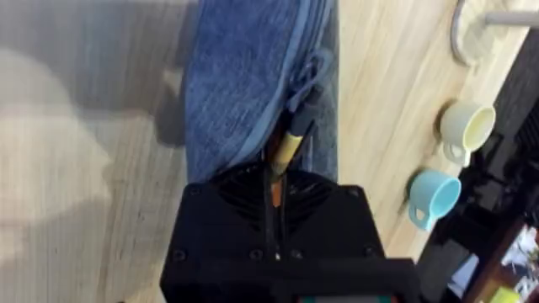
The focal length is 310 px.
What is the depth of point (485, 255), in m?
1.08
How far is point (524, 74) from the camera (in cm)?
215.6
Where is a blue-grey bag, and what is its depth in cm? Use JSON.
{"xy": [243, 76], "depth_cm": 17.5}
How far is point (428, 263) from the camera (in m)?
2.49
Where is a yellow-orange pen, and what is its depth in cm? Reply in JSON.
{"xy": [286, 150], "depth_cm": 17.7}
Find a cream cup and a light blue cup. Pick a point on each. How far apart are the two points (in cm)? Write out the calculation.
Cream cup: pixel (467, 130), depth ≈ 37.4 cm
Light blue cup: pixel (434, 198), depth ≈ 36.3 cm
Difference in the image plane ≈ 9.3 cm
Depth difference = 37.4 - 36.3 = 1.1 cm
Distance = √(difference in the image plane² + depth difference²) = √(9.3² + 1.1²) = 9.4 cm
